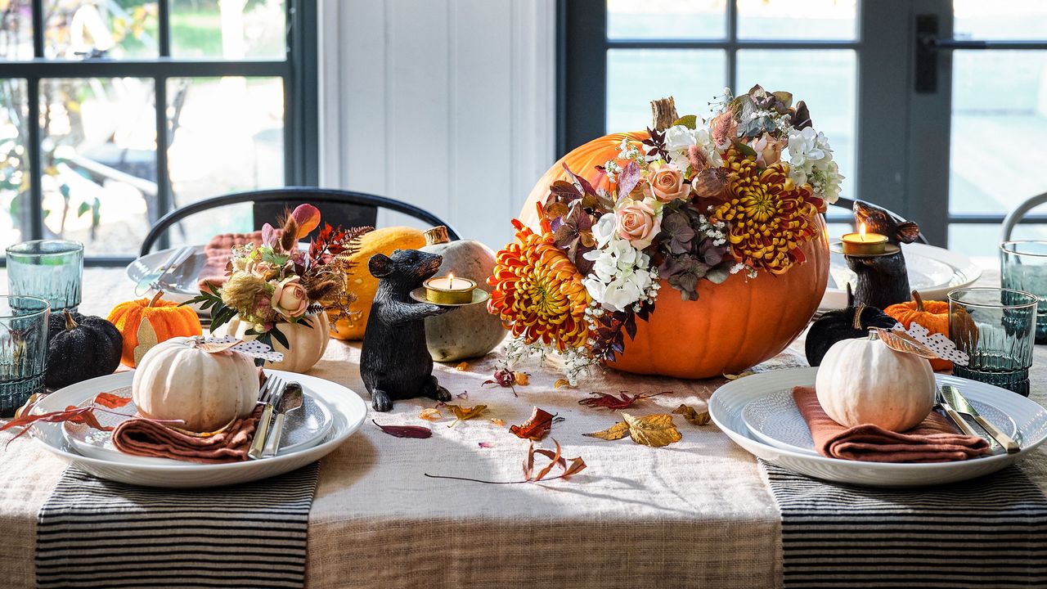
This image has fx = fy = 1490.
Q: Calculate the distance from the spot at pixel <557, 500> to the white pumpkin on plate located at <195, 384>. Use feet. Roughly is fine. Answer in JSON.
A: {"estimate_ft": 1}
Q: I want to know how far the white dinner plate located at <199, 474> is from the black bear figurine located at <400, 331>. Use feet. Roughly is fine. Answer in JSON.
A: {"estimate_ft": 1}
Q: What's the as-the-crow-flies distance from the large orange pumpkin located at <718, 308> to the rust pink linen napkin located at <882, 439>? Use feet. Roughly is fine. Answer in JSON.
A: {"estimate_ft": 1}
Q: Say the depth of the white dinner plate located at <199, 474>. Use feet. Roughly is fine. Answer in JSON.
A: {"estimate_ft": 4}
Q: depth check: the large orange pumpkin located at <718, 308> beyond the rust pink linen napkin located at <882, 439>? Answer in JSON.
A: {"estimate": true}
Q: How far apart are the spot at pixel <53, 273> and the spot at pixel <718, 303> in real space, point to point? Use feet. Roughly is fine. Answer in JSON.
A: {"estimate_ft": 2}
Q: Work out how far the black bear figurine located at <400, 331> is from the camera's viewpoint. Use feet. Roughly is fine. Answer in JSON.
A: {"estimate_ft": 5}
